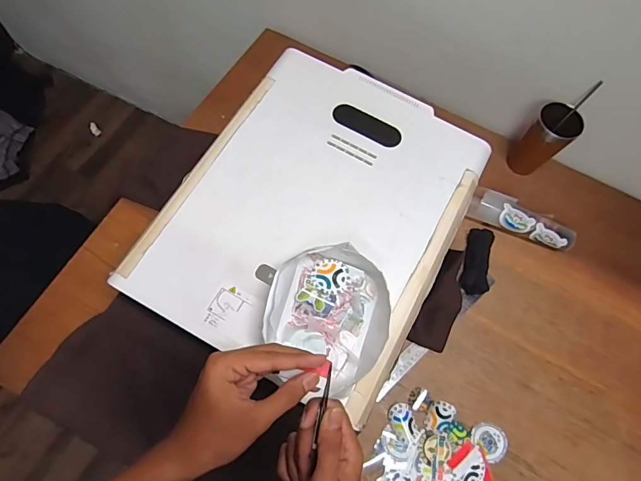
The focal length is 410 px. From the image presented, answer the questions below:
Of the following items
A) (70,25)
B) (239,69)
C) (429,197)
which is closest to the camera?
(429,197)

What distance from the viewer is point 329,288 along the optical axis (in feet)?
1.86

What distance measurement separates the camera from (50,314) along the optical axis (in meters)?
0.70

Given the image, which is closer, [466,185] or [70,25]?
[466,185]

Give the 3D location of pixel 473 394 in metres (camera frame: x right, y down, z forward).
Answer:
(0.265, 0.266, 0.711)

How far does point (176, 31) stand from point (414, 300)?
1781 mm

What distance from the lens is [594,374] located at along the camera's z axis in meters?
0.74

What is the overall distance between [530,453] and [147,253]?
0.69 meters

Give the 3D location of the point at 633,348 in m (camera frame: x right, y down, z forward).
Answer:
(0.573, 0.197, 0.751)

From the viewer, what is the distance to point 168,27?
1.81 meters

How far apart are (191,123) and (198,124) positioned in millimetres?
14

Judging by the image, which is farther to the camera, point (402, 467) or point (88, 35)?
point (88, 35)

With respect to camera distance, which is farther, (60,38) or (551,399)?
(60,38)

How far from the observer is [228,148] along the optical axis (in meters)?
0.65

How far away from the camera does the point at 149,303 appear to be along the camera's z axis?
0.57 metres

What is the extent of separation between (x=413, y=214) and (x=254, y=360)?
367mm

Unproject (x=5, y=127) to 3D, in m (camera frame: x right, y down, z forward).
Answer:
(-1.280, -0.460, 1.665)

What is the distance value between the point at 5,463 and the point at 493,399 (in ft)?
4.87

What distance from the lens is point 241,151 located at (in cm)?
65.0

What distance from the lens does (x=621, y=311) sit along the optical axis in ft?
2.59

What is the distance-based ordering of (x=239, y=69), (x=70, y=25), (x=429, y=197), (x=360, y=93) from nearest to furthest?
1. (x=429, y=197)
2. (x=360, y=93)
3. (x=239, y=69)
4. (x=70, y=25)

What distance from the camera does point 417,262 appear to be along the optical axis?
0.61m

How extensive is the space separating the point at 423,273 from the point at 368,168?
0.612 ft
